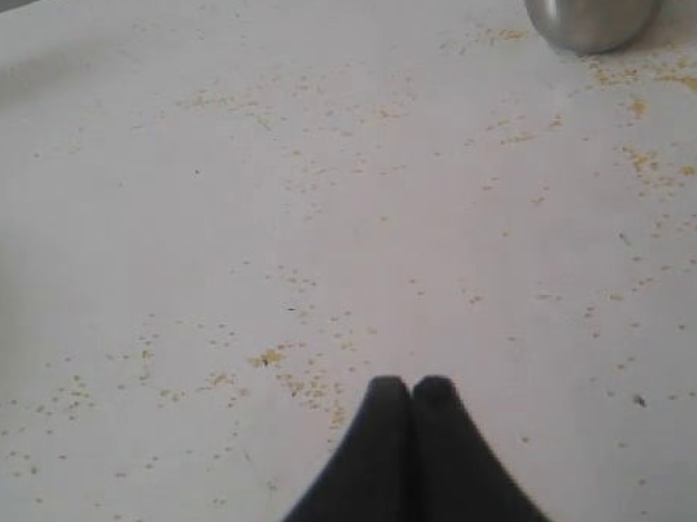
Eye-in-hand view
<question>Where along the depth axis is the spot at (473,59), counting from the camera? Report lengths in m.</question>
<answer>0.426 metres</answer>
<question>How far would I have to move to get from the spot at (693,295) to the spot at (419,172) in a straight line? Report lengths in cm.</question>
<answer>14.5 centimetres</answer>
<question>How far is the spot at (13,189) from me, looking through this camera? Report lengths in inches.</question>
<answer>18.5 inches</answer>
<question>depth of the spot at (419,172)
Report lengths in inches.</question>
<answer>14.6 inches</answer>
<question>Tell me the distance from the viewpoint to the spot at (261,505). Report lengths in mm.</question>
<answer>265 millimetres</answer>
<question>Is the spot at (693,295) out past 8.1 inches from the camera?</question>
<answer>yep</answer>
